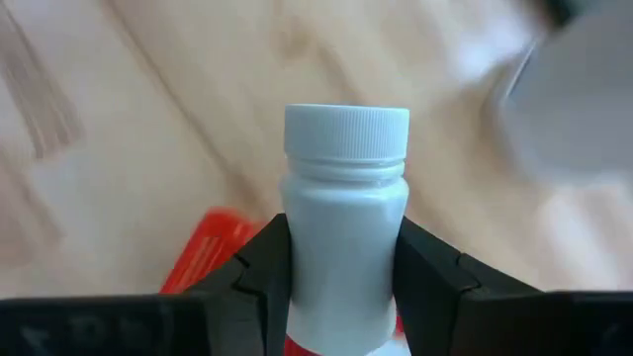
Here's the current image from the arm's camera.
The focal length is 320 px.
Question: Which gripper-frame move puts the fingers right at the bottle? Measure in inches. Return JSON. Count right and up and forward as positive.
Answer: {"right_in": -0.1, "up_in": 1.0, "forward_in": -0.9}

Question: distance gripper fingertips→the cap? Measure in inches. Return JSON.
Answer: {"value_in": 1.7}

